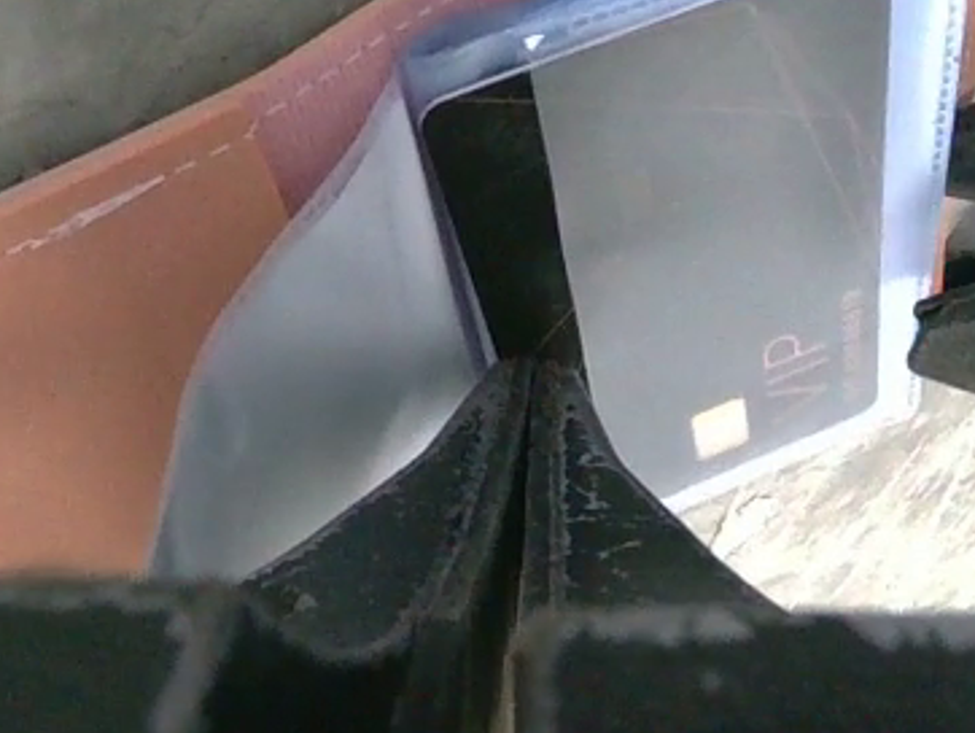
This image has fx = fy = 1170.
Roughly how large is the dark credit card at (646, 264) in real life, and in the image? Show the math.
Real size ≈ 5.6 cm
Edges: (486, 322), (882, 180)
Apparent size = √((882 − 486)² + (322 − 180)²) = 421 px
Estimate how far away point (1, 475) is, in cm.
11.8
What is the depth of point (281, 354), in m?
0.12
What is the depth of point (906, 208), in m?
0.16
